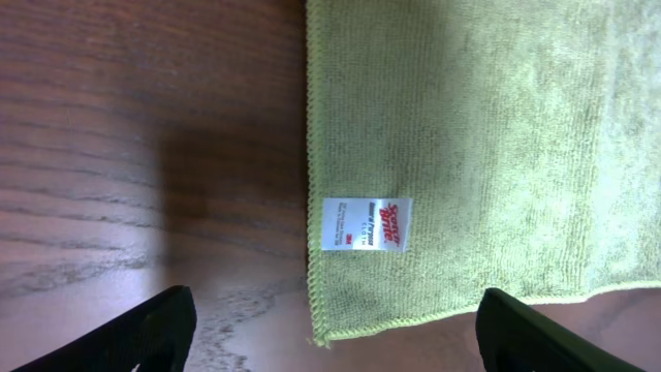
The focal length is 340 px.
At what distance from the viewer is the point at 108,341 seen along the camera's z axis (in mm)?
62

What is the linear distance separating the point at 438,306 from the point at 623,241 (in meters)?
0.11

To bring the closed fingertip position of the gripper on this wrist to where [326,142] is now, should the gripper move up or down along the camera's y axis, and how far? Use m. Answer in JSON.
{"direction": "up", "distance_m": 0.051}

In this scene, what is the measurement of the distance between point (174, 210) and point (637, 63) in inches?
8.76

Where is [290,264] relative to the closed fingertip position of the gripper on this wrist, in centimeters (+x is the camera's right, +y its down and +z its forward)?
(-1.6, -0.3, 3.8)

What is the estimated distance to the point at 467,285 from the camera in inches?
6.00

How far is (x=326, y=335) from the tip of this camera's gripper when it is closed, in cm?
3.9

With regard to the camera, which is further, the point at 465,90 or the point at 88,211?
the point at 465,90

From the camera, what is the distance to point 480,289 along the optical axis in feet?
0.51

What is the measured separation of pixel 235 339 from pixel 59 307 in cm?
6.2

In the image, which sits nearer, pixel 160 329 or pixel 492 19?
pixel 160 329

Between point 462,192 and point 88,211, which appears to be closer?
point 88,211

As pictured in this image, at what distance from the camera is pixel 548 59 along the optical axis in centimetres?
15.0

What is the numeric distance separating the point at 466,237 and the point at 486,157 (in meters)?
0.04

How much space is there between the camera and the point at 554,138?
6.13 inches

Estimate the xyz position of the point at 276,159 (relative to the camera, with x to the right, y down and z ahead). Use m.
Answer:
(-0.021, -0.010, 0.126)

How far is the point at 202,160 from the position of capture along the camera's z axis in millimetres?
119

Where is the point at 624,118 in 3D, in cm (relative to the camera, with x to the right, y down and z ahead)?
(14.5, -3.4, 16.6)

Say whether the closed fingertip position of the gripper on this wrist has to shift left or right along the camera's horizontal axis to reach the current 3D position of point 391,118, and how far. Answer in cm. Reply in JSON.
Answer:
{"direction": "right", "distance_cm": 2.4}

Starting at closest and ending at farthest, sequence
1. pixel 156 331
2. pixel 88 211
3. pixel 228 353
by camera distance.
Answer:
pixel 156 331, pixel 88 211, pixel 228 353

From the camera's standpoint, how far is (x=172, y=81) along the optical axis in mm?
112

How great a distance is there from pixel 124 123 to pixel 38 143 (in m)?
0.03

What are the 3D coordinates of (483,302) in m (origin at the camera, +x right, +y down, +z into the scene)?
(0.042, 0.032, 0.092)

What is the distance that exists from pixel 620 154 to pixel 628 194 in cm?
2.3

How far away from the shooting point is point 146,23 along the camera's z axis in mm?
108

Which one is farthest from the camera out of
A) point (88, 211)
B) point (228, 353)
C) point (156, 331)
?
point (228, 353)

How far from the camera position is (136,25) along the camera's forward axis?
107 millimetres
